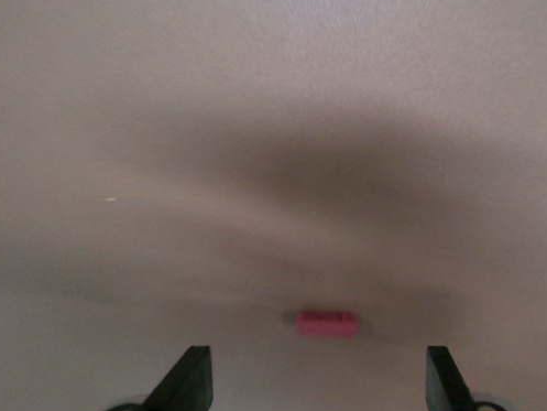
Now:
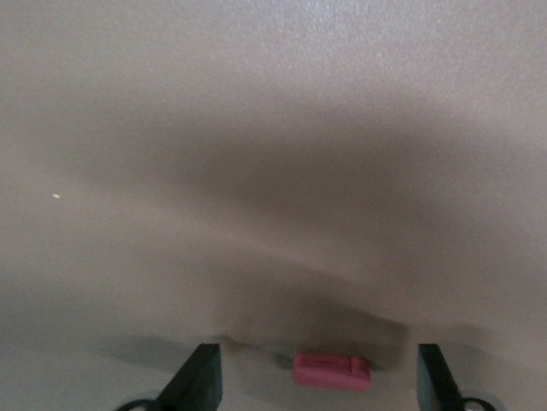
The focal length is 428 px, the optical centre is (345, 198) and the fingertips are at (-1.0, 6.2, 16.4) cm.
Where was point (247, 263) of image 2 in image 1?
[254, 239]
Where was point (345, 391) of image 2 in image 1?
[335, 339]
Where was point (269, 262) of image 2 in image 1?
[272, 239]
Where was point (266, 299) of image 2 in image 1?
[271, 267]
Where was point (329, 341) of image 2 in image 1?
[323, 300]
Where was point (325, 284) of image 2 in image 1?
[318, 255]
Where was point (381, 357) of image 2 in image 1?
[367, 312]
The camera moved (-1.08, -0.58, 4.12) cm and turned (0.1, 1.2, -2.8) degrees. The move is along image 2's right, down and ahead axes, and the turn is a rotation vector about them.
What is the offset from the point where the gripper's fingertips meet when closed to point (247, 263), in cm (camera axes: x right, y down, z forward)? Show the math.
In image 1: (254, 239)
Lens distortion: small
Without the rotation = (254, 239) rotated by (-0.1, -1.2, 2.8) degrees = (243, 235)
Parallax in y = 235 − 263 = -28 px
Pixels from centre = 235 − 198 = 37 px
Depth = (focal length × move down − pixels from centre × move ahead) / parallax = (428 × (-0.58) − 37 × 4.12) / (-28) = (-248.24 − 152.44) / (-28) = -400.68 / (-28) = 14.3 cm
Right of the camera = (x − centre x) × depth / focal length = (247 − 345) × 14.3 / 428 = -3.3 cm
Down from the camera = (y − centre y) × depth / focal length = (263 − 198) × 14.3 / 428 = 2.2 cm
From the fingertips = (right, down, depth) − fingertips = (-3.3, 2.2, 14.3) − (-1.0, 6.2, 16.4) = (-2.3, -4.0, -2.1) cm
Between the fingers? no
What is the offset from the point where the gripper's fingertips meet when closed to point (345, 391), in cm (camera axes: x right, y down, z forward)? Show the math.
In image 1: (335, 339)
Lens distortion: small
Without the rotation = (335, 339) rotated by (-0.1, -1.2, 2.8) degrees = (319, 339)
Parallax in y = 339 − 391 = -52 px
Pixels from centre = 339 − 198 = 141 px
Depth = (focal length × move down − pixels from centre × move ahead) / parallax = (428 × (-0.58) − 141 × 4.12) / (-52) = (-248.24 − 580.92) / (-52) = -829.16 / (-52) = 15.9 cm
Right of the camera = (x − centre x) × depth / focal length = (345 − 345) × 15.9 / 428 = 0.0 cm
Down from the camera = (y − centre y) × depth / focal length = (391 − 198) × 15.9 / 428 = 7.2 cm
From the fingertips = (right, down, depth) − fingertips = (0.0, 7.2, 15.9) − (-1.0, 6.2, 16.4) = (1.0, 1.0, -0.5) cm
Between the fingers? yes
